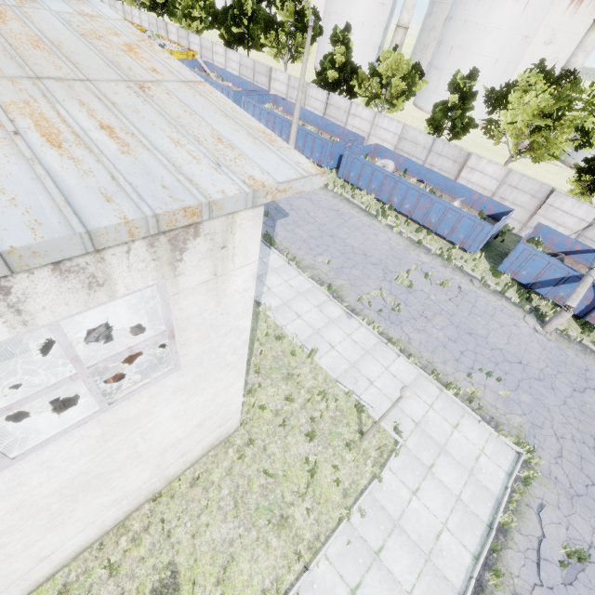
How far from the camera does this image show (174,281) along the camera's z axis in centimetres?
362

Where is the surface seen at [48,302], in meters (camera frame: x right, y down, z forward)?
(-2.27, 0.05, 2.72)

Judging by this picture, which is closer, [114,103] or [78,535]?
[114,103]

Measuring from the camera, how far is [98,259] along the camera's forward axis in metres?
2.79

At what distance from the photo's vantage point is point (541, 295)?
1728 centimetres

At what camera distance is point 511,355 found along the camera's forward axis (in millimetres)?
13609

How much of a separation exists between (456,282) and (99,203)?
17941 millimetres

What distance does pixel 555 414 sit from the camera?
38.6 feet

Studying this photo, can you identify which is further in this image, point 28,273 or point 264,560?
point 264,560

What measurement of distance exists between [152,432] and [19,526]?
204 cm

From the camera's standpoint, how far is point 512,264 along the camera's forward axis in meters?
17.6

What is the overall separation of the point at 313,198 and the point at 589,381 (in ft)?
58.3

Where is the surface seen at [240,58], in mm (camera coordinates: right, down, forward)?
(-6775, -28365, 35250)

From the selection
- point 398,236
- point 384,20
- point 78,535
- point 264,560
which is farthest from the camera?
point 384,20

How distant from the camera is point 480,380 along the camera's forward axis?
12.2 metres

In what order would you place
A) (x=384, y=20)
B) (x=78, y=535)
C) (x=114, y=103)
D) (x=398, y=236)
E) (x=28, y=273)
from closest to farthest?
(x=28, y=273) < (x=114, y=103) < (x=78, y=535) < (x=398, y=236) < (x=384, y=20)

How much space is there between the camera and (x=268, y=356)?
1122 cm

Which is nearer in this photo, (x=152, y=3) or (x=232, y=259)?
(x=232, y=259)

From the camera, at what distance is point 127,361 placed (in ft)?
26.4

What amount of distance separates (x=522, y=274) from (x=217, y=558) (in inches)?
779

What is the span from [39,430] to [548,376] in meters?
18.5

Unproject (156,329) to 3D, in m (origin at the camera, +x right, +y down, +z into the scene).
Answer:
(-5.23, 1.19, 11.04)

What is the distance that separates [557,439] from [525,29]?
5578 centimetres
